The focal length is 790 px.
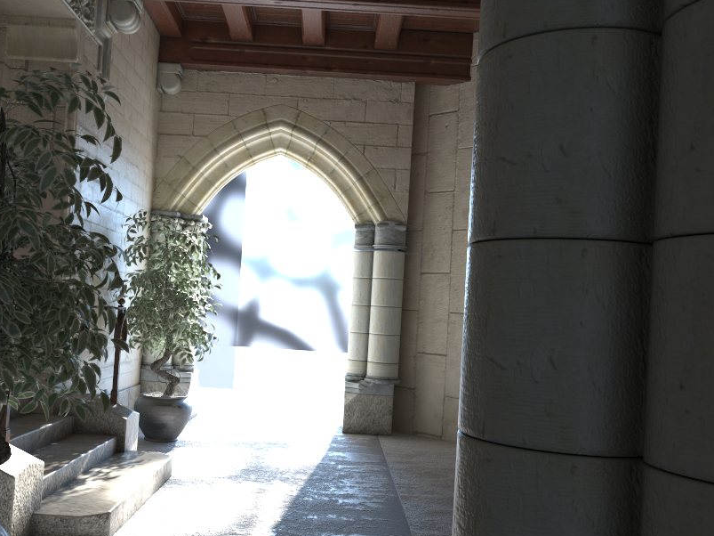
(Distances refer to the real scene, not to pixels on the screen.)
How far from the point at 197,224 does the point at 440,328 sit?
7.26ft

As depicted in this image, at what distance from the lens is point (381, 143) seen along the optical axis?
6.60 meters

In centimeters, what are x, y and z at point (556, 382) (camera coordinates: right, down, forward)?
(21, 12, 86)

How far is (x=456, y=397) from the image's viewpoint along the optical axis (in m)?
6.34

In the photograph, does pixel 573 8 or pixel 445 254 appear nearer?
pixel 573 8

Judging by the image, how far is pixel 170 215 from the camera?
6.49 m

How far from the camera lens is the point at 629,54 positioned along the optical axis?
871 mm

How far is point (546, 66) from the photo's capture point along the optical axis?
2.92ft

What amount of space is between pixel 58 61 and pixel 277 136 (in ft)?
8.03

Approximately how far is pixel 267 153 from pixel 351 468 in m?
2.97

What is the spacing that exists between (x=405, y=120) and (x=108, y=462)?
150 inches

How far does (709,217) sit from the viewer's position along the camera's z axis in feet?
2.49

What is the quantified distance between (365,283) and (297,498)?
2.84 m

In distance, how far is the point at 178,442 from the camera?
5.46 m

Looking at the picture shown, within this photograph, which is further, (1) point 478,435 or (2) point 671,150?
(1) point 478,435

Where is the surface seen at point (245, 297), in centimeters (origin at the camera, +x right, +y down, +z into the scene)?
(-118, 32, 835)

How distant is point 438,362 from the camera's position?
6.49 metres

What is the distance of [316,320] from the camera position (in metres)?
8.36

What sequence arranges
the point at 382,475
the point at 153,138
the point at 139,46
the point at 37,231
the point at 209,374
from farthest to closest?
the point at 209,374
the point at 153,138
the point at 139,46
the point at 382,475
the point at 37,231

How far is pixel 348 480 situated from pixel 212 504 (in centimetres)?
103

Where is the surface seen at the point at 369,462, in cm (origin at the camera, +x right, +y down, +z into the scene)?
(8, 129, 519)

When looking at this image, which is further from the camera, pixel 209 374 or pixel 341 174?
pixel 209 374

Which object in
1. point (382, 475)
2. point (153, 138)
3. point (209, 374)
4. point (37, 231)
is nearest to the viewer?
point (37, 231)
